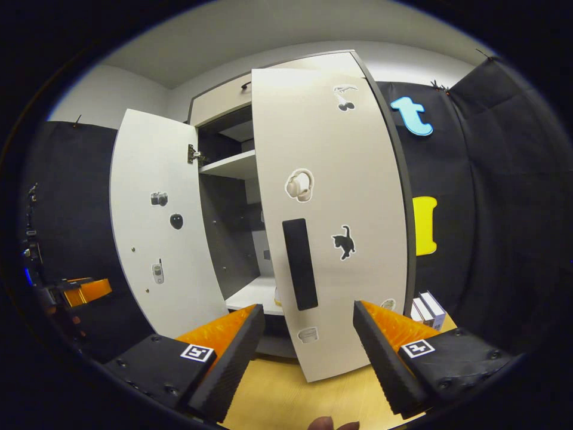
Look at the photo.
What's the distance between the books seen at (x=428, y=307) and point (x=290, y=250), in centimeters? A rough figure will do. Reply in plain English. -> From the books seen at (x=428, y=307) to point (x=290, y=250) it is 51cm.
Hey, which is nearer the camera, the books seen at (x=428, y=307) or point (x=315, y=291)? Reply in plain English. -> Looking at the books seen at (x=428, y=307) and point (x=315, y=291), the camera sits closer to point (x=315, y=291).
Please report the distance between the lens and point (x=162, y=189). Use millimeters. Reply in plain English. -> In camera coordinates, point (x=162, y=189) has a depth of 355mm.
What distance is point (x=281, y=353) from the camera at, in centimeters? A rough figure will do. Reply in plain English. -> In this image, the depth of point (x=281, y=353) is roughly 45cm.
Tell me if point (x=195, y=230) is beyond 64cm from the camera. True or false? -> false
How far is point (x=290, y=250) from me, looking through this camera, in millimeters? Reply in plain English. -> The estimated depth of point (x=290, y=250) from the camera is 296mm.
